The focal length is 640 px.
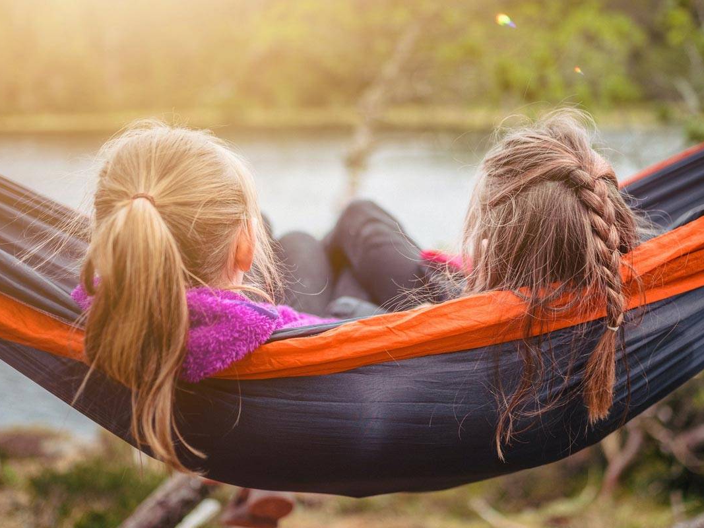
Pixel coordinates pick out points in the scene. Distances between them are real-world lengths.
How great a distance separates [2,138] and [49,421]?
25.5 feet

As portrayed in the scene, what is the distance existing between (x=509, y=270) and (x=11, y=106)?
25.0 feet

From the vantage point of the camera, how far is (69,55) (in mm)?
6860

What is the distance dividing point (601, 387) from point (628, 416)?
21 centimetres

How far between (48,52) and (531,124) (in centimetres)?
680

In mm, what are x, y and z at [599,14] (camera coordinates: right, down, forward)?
(1559, -1574, 4048)

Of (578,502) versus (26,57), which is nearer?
(578,502)

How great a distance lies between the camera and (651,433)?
296 centimetres

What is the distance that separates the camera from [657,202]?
147 centimetres

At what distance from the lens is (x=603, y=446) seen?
3216mm

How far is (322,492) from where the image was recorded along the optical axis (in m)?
1.17

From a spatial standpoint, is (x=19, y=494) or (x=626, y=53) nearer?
(x=19, y=494)

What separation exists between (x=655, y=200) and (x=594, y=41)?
9.64ft

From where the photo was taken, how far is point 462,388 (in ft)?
3.43

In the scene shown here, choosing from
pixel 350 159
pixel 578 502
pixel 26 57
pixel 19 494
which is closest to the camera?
pixel 19 494

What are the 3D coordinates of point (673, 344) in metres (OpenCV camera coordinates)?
(0.57, 0.14, 1.13)

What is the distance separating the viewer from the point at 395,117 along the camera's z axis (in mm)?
6040

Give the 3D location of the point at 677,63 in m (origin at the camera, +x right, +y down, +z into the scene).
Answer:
(1.90, -1.17, 3.74)

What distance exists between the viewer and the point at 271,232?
145cm

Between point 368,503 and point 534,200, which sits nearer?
point 534,200

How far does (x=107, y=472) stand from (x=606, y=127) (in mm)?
3658

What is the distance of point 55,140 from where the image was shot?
32.8 feet

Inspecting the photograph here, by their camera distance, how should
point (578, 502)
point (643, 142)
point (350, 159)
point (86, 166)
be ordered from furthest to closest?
point (350, 159)
point (643, 142)
point (578, 502)
point (86, 166)
